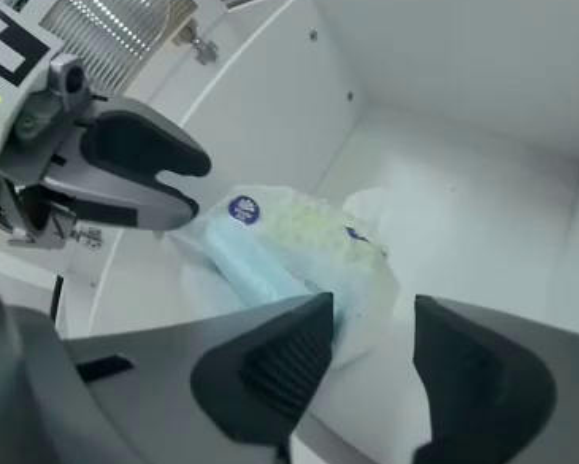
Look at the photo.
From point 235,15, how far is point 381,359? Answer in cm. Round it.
64
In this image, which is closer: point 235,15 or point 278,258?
point 278,258
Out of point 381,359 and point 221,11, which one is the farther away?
point 221,11
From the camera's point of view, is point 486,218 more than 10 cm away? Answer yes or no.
Yes.
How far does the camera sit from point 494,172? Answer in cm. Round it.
24
